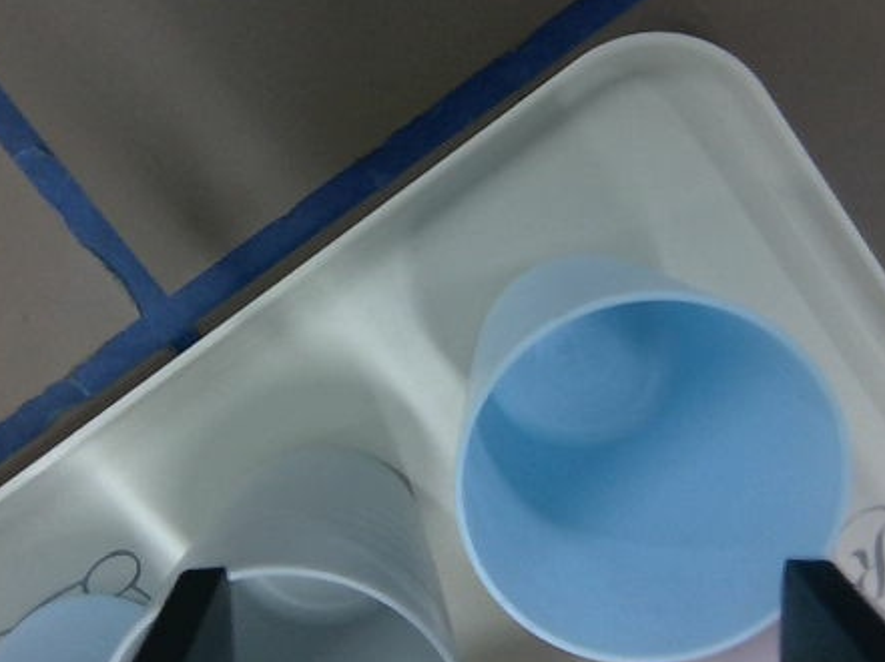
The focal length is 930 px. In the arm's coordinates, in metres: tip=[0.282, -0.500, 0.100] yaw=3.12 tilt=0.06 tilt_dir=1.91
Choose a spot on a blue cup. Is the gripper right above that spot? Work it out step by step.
Blue cup: pixel (653, 456)
Where the gripper would land: (487, 509)
Offset right in the image ~ 0.046 m
Offset up in the image ~ -0.010 m, after correcting for the viewing angle (in raw pixels, the point is above the landing spot)
Image right, in the arm's axes = (cos(yaw), sin(yaw)) = (cos(3.12), sin(3.12)) = (-1.000, 0.022)
Image up, in the arm's axes = (-sin(yaw), cos(yaw)) = (-0.022, -1.000)
Move = offset right * image right + offset up * image up = 0.046 * (-1.000, 0.022) + (-0.010) * (-0.022, -1.000) = (-0.046, 0.011) m
Goal = tip + move = (0.282, -0.500) + (-0.046, 0.011) = (0.236, -0.489) m
Distance to move = sqrt((-0.046)**2 + 0.011**2) = 0.047 m
Lined up (within 0.02 m)? 0.047 >= 0.02, so no
